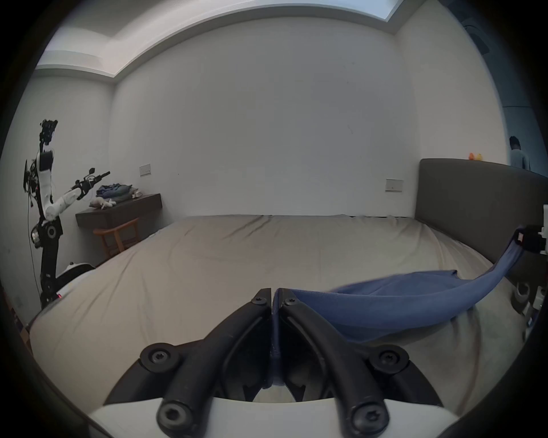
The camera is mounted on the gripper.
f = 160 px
distance camera point (393, 232) 80.6 centimetres
distance camera point (200, 320) 34.0 centimetres
distance camera point (383, 273) 48.0 centimetres
distance camera point (353, 248) 67.8 centimetres
distance camera point (215, 152) 109.9 centimetres
distance camera point (235, 206) 121.6 centimetres
